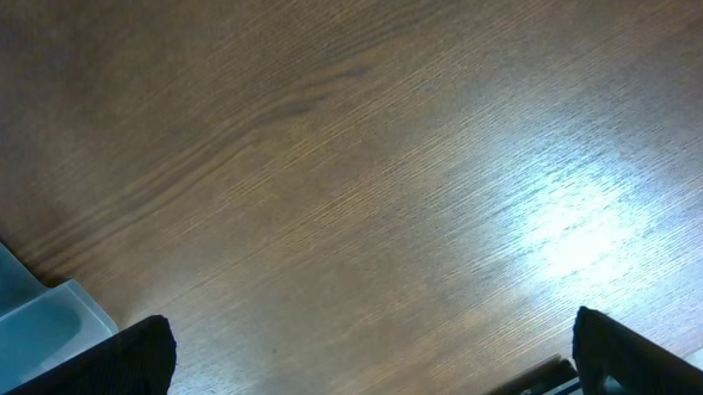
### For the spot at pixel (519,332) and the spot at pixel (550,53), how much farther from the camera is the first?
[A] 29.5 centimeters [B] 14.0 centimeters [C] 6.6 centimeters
C

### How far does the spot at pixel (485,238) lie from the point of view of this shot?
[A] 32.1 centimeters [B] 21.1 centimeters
A

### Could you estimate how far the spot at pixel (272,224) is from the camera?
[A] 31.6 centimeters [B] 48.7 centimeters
A

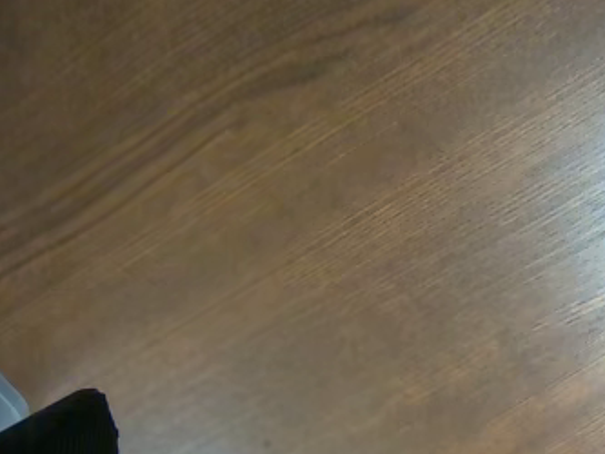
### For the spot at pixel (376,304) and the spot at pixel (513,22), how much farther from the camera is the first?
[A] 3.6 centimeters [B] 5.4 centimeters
B

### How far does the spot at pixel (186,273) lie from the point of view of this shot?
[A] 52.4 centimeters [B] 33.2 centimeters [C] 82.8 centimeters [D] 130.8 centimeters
B

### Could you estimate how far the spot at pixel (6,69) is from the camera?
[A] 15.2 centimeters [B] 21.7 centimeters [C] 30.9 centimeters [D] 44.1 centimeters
C

